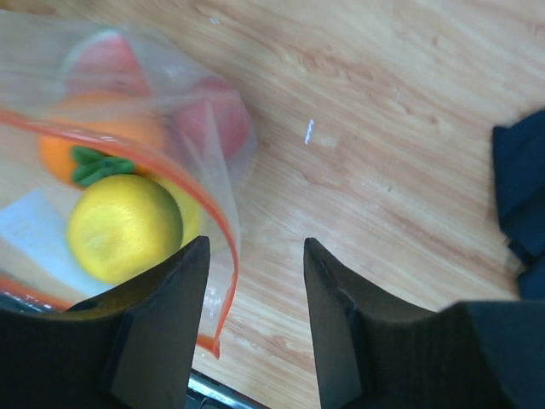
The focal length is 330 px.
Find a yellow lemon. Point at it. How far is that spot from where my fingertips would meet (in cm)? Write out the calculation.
Where the fingertips would meet: at (255, 246), depth ≈ 14.9 cm
Yellow lemon: at (125, 229), depth ≈ 20.9 cm
Ahead = object depth − fingertip depth = 20.9 − 14.9 = 6.0 cm
Right of the fingertips ≈ -8.5 cm
Down from the fingertips ≈ -0.2 cm
Straight-line distance = √(ahead² + right² + down²) = √(6.0² + (-8.5)² + (-0.2)²) = 10.4 cm
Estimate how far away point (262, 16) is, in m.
0.352
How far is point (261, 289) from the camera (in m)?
0.366
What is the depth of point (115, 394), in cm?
6.4
